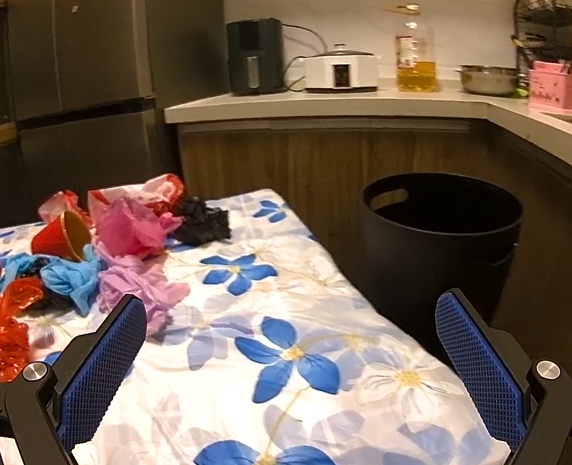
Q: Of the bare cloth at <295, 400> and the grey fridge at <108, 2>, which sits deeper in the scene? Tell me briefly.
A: Looks like the grey fridge.
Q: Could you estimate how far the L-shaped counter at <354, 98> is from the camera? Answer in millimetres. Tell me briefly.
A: It's roughly 926 mm from the lens.
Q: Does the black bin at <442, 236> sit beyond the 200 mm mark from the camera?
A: Yep
